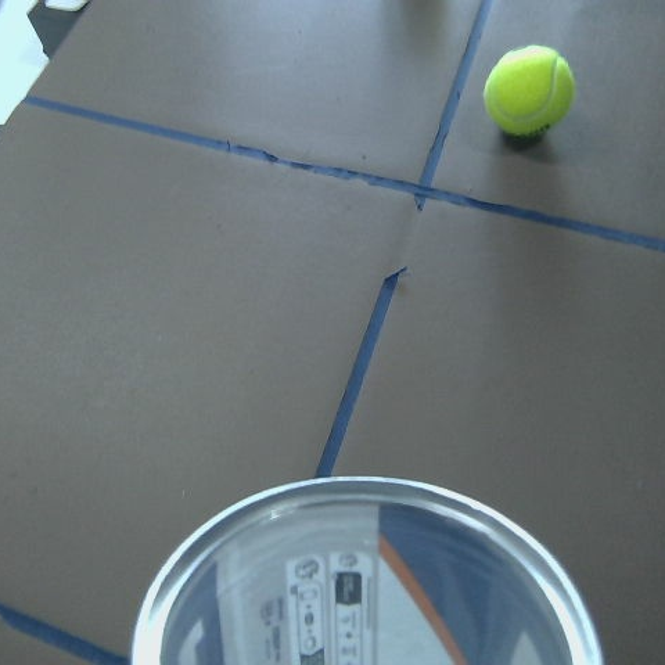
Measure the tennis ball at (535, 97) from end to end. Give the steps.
Physical size ≈ 7.0 cm
Edge pixels: (498, 60), (559, 121)
Size in pixels = sqrt((559 - 498)^2 + (121 - 60)^2) = 86 px
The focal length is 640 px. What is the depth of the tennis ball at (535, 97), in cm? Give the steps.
Depth = focal length * physical size / size in pixels = 640 * 7.0 / 86 = 52.1 cm
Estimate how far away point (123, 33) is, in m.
0.664
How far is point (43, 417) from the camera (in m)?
0.468
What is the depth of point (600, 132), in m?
0.550
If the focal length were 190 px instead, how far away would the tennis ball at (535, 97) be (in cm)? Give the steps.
Depth = focal length * physical size / size in pixels = 190 * 7.0 / 86 = 15.5 cm
